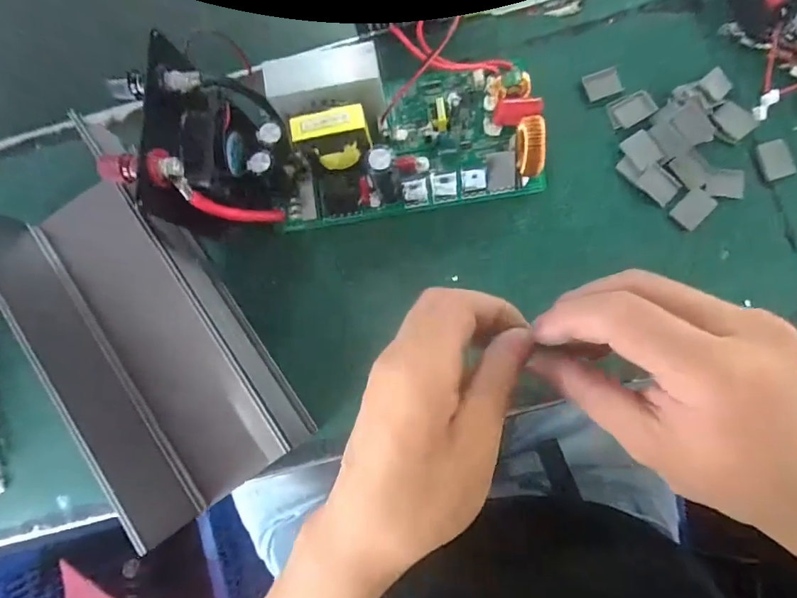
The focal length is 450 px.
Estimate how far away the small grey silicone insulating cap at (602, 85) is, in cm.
31.0
